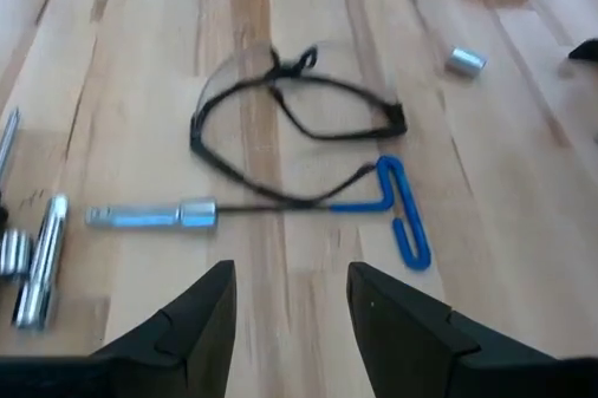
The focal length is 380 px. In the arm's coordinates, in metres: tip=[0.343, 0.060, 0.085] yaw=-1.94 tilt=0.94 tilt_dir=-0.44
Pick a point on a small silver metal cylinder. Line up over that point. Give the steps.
Small silver metal cylinder: pixel (33, 307)
Spot straight below the gripper: (263, 355)
Error right in the picture ~ -0.106 m
Error up in the picture ~ 0.016 m
Picture right, in the arm's axes = (cos(yaw), sin(yaw)) = (cos(-1.94), sin(-1.94)) = (-0.361, -0.933)
Picture up, in the arm's axes = (-sin(yaw), cos(yaw)) = (0.933, -0.361)
Move = error right * picture right + error up * picture up = -0.106 * (-0.361, -0.933) + 0.016 * (0.933, -0.361) = (0.053, 0.093) m
New position = tip + move = (0.343, 0.060) + (0.053, 0.093) = (0.396, 0.153) m
Distance to move = sqrt(0.053**2 + 0.093**2) = 0.107 m
Lined up before the move (within 0.02 m)? 0.107 >= 0.02, so no
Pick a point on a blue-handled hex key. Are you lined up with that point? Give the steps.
Blue-handled hex key: pixel (390, 167)
Spot straight below the gripper: (263, 355)
Error right in the picture ~ 0.085 m
Error up in the picture ~ 0.120 m
Picture right, in the arm's axes = (cos(yaw), sin(yaw)) = (cos(-1.94), sin(-1.94)) = (-0.361, -0.933)
Picture up, in the arm's axes = (-sin(yaw), cos(yaw)) = (0.933, -0.361)
Move = error right * picture right + error up * picture up = 0.085 * (-0.361, -0.933) + 0.120 * (0.933, -0.361) = (0.081, -0.123) m
New position = tip + move = (0.343, 0.060) + (0.081, -0.123) = (0.424, -0.063) m
Distance to move = sqrt(0.081**2 + (-0.123)**2) = 0.147 m
Lined up (within 0.02 m)? 0.147 >= 0.02, so no
